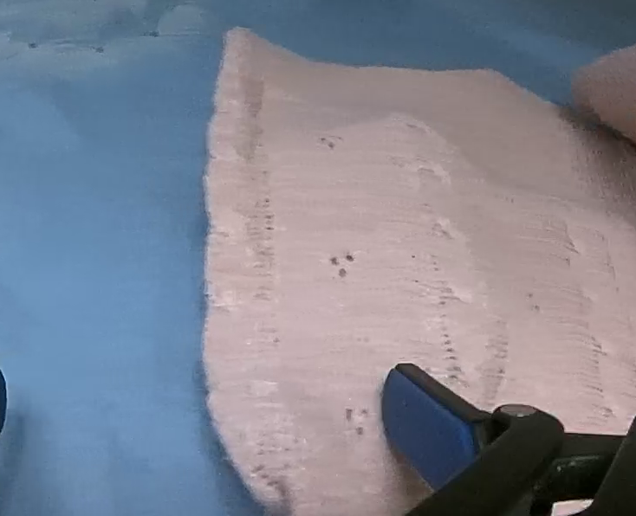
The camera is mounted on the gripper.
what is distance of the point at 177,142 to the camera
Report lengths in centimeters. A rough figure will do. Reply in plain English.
Close to 26 centimetres.
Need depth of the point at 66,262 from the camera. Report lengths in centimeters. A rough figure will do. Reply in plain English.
21 centimetres.
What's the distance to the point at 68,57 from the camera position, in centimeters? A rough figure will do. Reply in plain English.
Approximately 27 centimetres.
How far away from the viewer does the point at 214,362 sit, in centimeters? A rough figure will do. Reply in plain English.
17 centimetres or so.
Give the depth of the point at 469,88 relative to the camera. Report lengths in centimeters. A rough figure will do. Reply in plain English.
32 centimetres or so.
